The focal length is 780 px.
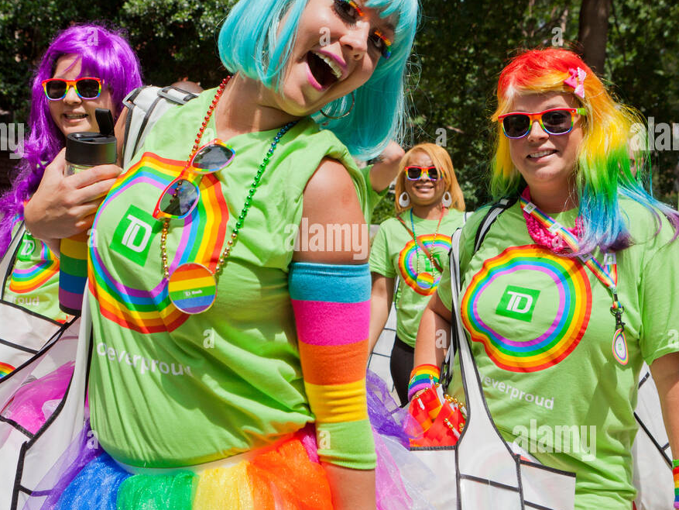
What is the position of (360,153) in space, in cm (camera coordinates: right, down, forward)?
(5, -23, 175)

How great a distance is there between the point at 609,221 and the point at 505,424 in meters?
0.67

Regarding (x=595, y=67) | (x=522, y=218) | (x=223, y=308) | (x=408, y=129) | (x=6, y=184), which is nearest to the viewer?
(x=223, y=308)

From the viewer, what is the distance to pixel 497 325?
2334 millimetres

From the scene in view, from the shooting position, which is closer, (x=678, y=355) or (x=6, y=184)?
(x=678, y=355)

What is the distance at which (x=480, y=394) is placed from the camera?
2.10 metres

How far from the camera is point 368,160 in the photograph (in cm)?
180

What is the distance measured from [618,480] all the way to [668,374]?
0.34m

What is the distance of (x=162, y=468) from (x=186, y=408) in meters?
0.14

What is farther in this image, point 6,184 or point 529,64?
point 6,184

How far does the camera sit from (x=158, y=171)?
1512 millimetres

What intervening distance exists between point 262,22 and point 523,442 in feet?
4.71

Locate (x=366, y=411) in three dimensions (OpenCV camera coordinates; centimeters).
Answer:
(5, 30, 146)

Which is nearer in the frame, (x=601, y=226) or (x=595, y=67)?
(x=601, y=226)

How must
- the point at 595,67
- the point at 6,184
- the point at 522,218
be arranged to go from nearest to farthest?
the point at 522,218 < the point at 595,67 < the point at 6,184

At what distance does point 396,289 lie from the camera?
466 centimetres

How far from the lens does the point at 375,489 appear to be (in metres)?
1.46

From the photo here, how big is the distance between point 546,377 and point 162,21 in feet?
24.2

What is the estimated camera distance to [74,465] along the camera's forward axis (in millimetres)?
1553

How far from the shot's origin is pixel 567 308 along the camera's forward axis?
2.27 metres

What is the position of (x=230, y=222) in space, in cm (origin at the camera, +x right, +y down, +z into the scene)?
(-20, -6, 140)

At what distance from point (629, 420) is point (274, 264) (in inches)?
55.0

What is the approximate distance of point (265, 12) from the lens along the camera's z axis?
150 cm
